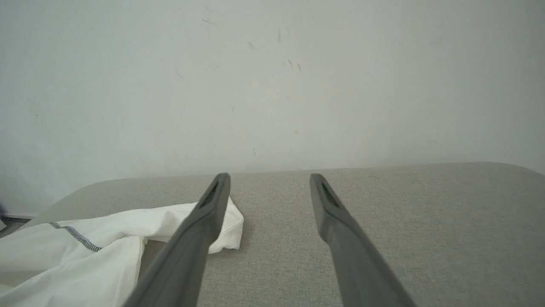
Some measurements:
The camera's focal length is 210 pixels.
Input: Measure how far point [55, 135] and point [494, 99] are from each other. In cm, please. No need to be exact. Just the number.
Output: 130
Input: Tell which is farther away: point [494, 99] or point [109, 245].
Output: point [494, 99]
Input: Taking point [319, 199] as the closer one, how much farther is point [124, 77]? In cm, please. No need to be exact. Just the number.
Output: 47
Input: Which is farther out, point [162, 110] or point [55, 135]?
Output: point [55, 135]
Input: Compute the depth of point [221, 68] in camera coordinates. In cm, please. No need to be exact. Just the number.
Output: 50
